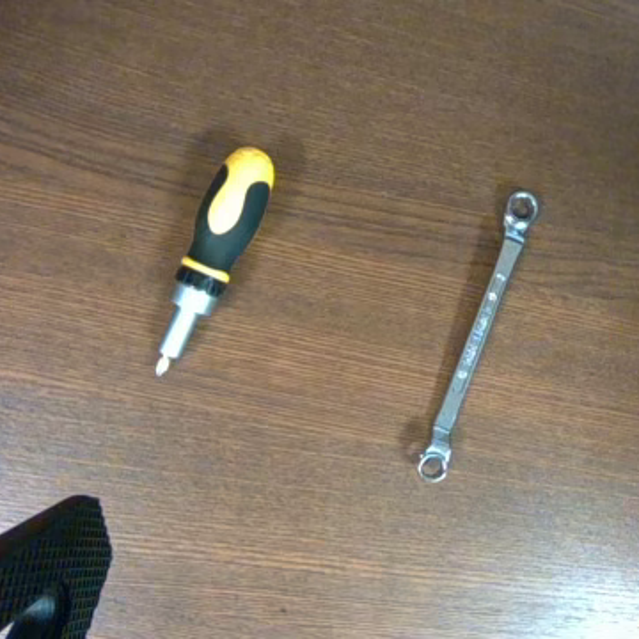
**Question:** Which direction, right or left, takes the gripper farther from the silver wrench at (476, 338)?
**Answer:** left

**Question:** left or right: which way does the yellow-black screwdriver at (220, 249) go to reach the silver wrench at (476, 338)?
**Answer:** right

